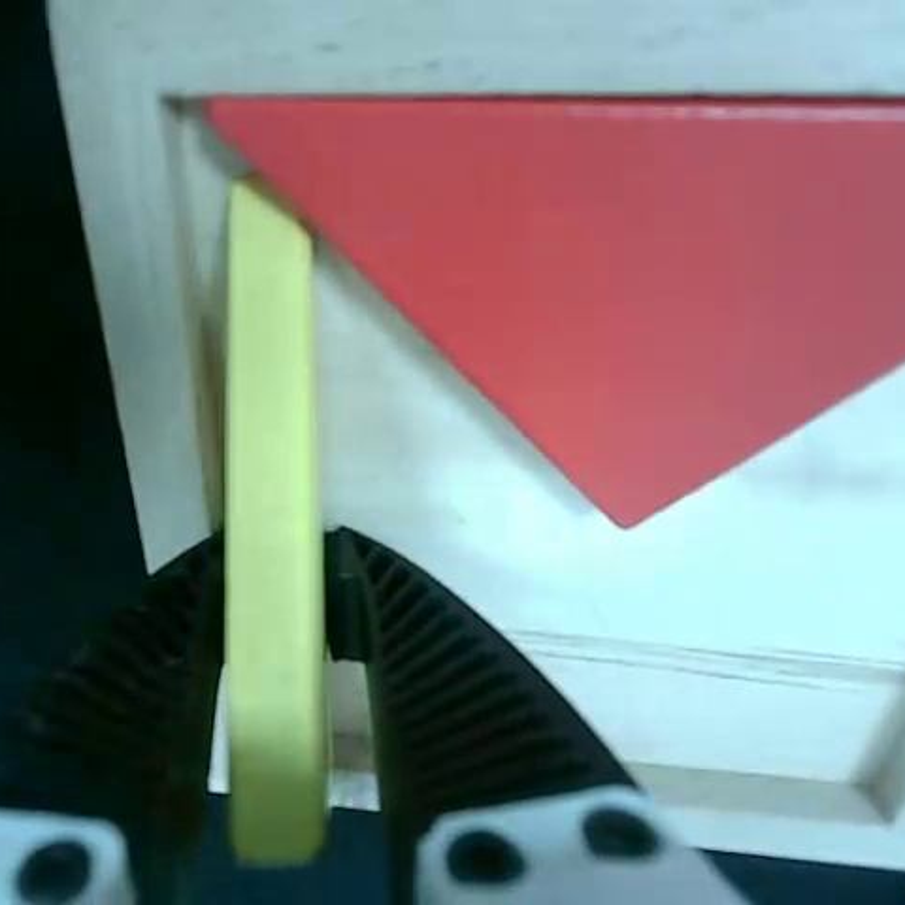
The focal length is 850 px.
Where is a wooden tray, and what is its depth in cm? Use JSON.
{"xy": [127, 283], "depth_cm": 10.9}
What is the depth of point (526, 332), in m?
0.11
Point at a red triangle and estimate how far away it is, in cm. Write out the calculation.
Pixel: (636, 264)
Edges: (580, 100), (580, 489)
Size in the image = 489 - 100 = 389 px
True size ≈ 5.0 cm
Depth = focal length · true size / size in the image = 850 · 5.0 / 389 = 10.9 cm
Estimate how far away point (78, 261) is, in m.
0.11
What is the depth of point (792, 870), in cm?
15.8
